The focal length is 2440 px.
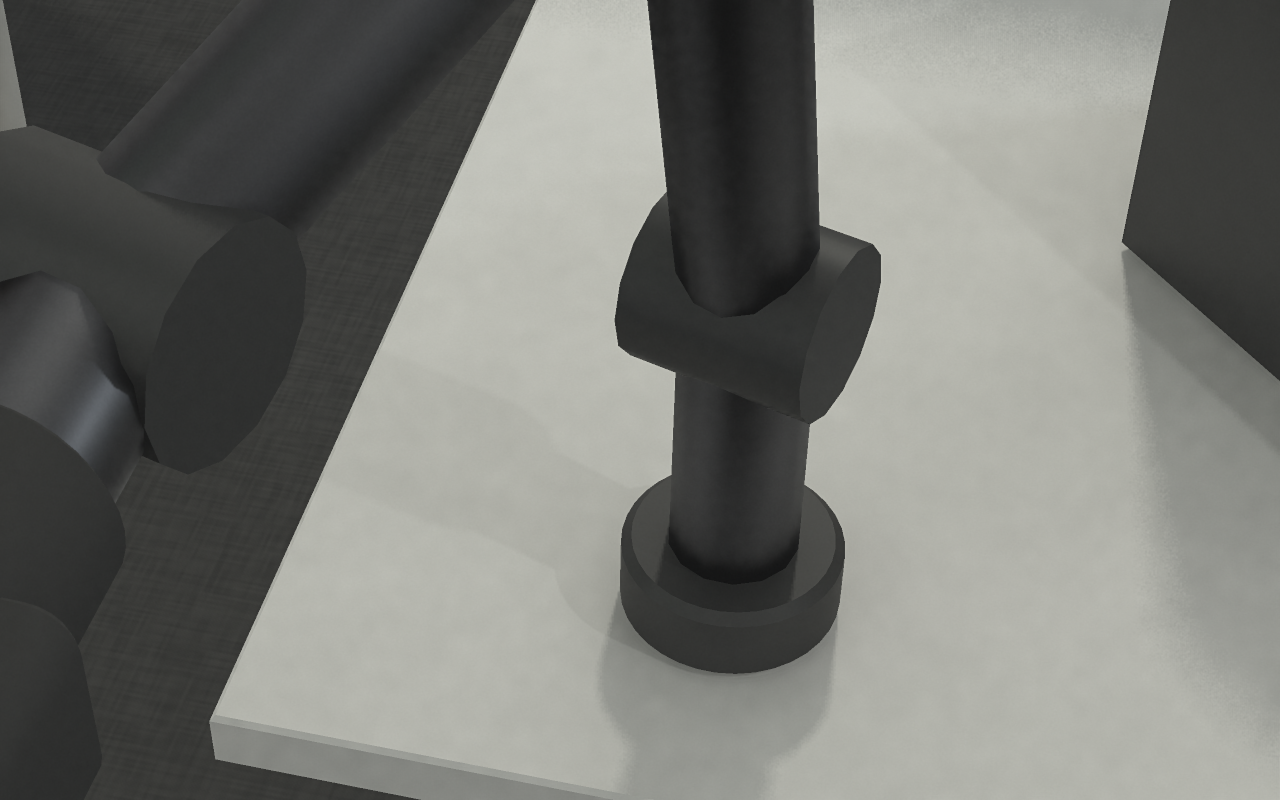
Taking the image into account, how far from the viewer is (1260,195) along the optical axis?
3.400ft

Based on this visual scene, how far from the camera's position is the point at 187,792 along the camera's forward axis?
1790 mm

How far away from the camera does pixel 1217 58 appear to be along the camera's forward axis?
1.030 m

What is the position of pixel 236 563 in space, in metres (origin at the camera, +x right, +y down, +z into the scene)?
(-0.323, 0.131, 1.955)

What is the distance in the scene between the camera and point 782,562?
93.5cm

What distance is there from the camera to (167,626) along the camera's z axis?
190.5 cm

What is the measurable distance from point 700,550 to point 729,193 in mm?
188

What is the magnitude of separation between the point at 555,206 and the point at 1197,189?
0.295 meters

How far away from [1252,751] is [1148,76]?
43.2 centimetres

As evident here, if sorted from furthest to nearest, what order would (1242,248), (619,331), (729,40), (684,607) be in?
(1242,248) > (684,607) > (619,331) > (729,40)

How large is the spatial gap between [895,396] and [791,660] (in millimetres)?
164

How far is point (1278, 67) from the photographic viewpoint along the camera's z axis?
998 millimetres

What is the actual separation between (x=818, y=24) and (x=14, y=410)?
78.6 cm

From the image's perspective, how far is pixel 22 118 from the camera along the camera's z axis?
2.138 metres

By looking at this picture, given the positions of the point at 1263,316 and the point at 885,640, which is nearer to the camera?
the point at 885,640

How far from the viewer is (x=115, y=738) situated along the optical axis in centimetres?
182.4

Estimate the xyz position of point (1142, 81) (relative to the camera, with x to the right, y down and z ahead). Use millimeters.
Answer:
(254, -161, 1233)

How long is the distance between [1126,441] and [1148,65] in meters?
0.279

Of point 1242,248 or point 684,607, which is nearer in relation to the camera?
point 684,607

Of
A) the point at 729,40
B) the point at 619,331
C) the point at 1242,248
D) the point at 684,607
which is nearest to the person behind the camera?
the point at 729,40

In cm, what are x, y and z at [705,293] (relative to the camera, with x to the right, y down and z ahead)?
(2.2, -3.6, 83.1)

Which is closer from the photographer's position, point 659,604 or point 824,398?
point 824,398

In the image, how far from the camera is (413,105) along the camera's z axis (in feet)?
2.028
